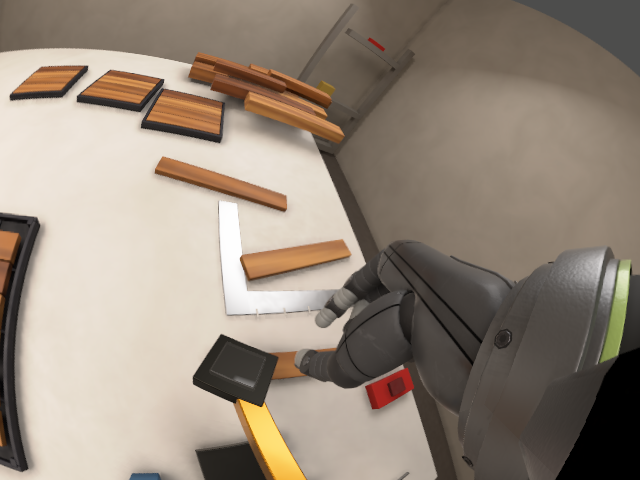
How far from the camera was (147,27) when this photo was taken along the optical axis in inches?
45.69

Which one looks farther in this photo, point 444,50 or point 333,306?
point 444,50

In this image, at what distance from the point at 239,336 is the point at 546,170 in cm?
183.0

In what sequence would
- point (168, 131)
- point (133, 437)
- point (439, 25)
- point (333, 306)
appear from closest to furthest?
point (333, 306) < point (133, 437) < point (168, 131) < point (439, 25)

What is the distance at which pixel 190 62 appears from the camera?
1648mm

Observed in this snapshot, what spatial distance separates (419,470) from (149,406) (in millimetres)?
618

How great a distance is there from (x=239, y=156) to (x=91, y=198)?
1.455 ft

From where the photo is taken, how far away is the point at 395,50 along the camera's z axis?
6.696 feet

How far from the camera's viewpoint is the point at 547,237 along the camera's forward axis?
3.399 ft

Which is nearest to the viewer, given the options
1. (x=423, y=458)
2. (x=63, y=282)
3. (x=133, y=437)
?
(x=133, y=437)

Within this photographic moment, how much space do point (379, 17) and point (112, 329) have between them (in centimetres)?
292.8

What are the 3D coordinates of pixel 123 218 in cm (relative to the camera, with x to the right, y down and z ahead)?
(-39.5, -4.3, 37.7)

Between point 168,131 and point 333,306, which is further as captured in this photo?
point 168,131

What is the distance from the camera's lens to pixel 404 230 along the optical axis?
198.7 centimetres

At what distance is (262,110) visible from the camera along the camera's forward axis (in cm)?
74.9

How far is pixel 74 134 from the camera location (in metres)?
0.366

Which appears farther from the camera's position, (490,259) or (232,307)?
(490,259)

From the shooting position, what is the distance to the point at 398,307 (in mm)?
73

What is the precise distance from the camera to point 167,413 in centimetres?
25.0

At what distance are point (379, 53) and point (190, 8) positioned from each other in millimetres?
1775

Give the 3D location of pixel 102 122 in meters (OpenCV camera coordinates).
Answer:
(-0.624, -0.337, 0.440)

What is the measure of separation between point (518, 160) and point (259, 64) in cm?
238.6

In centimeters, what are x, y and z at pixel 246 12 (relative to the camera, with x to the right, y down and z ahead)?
(-65.0, -201.3, 141.1)
